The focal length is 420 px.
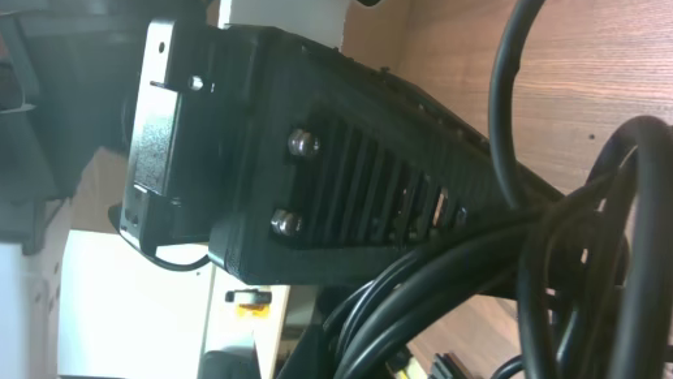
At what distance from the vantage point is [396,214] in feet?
0.386

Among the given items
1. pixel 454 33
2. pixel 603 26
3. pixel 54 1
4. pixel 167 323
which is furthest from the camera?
pixel 167 323

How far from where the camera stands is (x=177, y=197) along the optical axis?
105 mm

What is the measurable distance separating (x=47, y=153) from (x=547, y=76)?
466 mm

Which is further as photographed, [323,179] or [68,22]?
[68,22]

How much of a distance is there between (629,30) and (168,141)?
1.392 ft

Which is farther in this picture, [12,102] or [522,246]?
[12,102]

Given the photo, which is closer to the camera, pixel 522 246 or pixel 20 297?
pixel 522 246

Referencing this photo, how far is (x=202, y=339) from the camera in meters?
2.482

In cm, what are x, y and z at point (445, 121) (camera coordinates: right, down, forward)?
(3.1, -1.9, 12.1)

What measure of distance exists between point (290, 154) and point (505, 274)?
0.181ft

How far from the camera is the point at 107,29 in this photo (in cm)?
15.5

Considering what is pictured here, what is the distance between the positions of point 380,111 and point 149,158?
0.195ft

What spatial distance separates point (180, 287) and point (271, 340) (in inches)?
25.07

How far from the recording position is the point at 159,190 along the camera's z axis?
104 mm

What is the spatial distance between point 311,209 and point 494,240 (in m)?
0.045

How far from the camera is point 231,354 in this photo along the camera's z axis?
245.2cm

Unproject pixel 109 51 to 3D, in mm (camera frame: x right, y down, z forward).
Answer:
(-85, -52, 158)

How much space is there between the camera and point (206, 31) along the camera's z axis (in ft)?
0.334

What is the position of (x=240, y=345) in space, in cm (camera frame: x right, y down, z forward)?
(-57.4, 93.5, 251.8)

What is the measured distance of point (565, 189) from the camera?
416 mm

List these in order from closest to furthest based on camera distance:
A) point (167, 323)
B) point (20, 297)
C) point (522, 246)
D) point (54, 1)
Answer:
point (522, 246), point (54, 1), point (20, 297), point (167, 323)

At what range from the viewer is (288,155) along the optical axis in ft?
0.337
